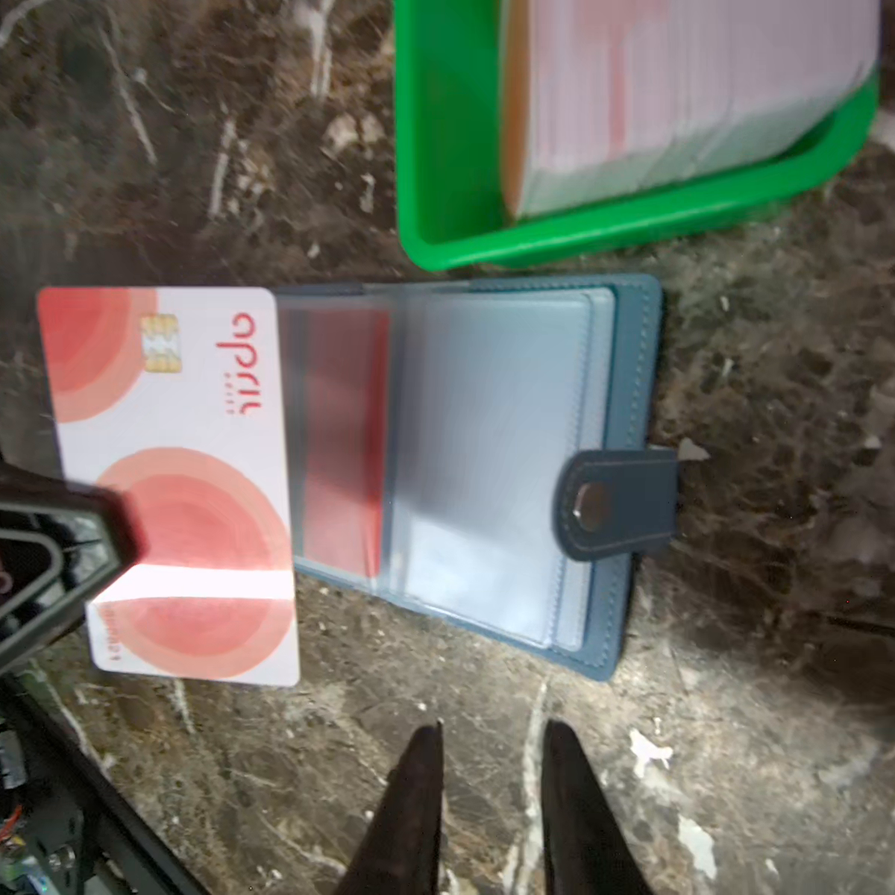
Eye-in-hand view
If you stood where the camera is, facing the same way, which way, right or left, would you turn your head to look straight at the card at pixel x=179, y=465?
Answer: left
Turn this photo upside down. Is the gripper then to the right or left of the card at pixel x=179, y=465?
Answer: left
